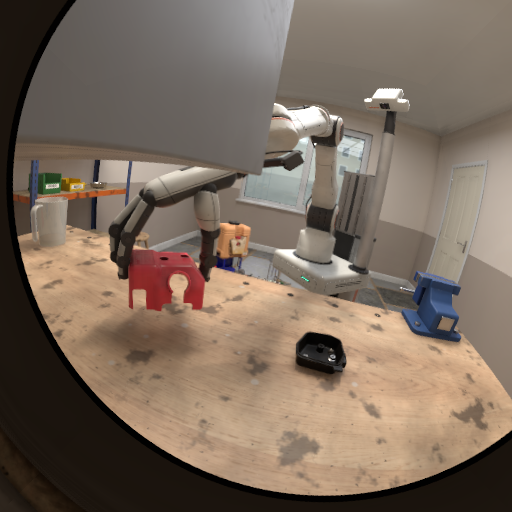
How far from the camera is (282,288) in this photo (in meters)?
0.669

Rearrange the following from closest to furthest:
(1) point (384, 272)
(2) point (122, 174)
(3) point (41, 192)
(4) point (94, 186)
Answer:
(3) point (41, 192)
(4) point (94, 186)
(2) point (122, 174)
(1) point (384, 272)

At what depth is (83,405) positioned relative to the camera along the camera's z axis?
1.4cm

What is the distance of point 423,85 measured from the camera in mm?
1801

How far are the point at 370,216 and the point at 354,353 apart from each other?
0.614m

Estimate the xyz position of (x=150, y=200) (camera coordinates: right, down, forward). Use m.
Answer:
(-0.142, -0.075, 0.313)

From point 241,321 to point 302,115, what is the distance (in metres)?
0.440

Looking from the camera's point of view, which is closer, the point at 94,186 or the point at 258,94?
the point at 258,94

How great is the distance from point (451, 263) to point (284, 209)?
2574 mm

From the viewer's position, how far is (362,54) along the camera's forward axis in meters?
1.682

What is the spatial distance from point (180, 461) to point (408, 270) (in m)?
4.483

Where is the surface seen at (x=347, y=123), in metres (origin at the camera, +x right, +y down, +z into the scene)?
(1.419, -2.055, 3.360)

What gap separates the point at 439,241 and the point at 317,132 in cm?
335.1

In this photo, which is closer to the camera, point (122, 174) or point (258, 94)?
point (258, 94)

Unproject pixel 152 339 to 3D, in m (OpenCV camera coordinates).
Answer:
(-0.169, 0.136, 0.373)

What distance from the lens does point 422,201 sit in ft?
11.022

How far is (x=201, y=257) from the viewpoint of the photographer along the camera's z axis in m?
0.406

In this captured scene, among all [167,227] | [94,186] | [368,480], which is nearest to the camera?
[368,480]

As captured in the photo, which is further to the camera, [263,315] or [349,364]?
[263,315]

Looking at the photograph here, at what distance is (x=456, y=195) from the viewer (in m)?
2.524

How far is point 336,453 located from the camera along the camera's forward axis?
0.222 meters

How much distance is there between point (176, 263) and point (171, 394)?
19.0 centimetres

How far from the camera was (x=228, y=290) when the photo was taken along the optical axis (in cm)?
60.2
